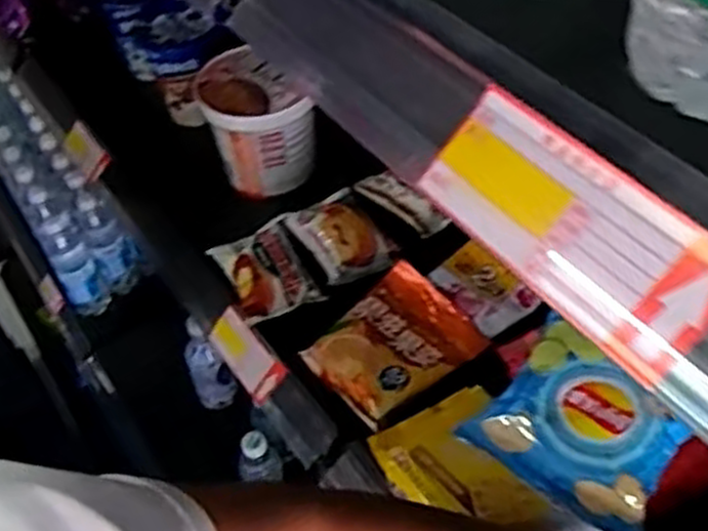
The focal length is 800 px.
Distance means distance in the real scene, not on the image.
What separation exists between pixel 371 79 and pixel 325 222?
1.379 ft

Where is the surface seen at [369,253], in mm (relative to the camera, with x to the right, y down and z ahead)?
(13, -10, 690)

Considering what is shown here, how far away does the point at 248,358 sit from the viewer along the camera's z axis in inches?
27.02

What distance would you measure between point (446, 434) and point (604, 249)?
13.78 inches

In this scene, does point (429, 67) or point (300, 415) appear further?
point (300, 415)

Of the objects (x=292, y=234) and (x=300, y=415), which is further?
(x=292, y=234)

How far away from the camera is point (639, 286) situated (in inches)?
8.14

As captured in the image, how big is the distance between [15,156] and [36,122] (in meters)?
0.069

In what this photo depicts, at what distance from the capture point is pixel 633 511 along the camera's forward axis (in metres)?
0.478

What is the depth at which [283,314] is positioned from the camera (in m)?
0.669

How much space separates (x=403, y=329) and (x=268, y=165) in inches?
8.19

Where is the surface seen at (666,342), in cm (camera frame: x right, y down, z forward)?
(7.6, 1.9, 19.9)

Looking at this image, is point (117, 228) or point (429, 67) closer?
point (429, 67)

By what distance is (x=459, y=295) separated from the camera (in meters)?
0.663

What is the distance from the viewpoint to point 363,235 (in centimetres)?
69.4

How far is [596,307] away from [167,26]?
699 mm

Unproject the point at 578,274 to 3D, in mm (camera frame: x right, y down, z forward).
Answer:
(60, 2, 217)

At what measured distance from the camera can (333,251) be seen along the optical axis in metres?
0.683

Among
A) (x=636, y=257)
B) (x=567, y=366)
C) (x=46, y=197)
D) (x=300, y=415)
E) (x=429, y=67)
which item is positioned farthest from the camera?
(x=46, y=197)

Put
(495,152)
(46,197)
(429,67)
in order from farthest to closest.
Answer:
1. (46,197)
2. (429,67)
3. (495,152)

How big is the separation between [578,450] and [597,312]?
317 millimetres

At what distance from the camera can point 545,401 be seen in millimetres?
519

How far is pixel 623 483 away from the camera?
1.600ft
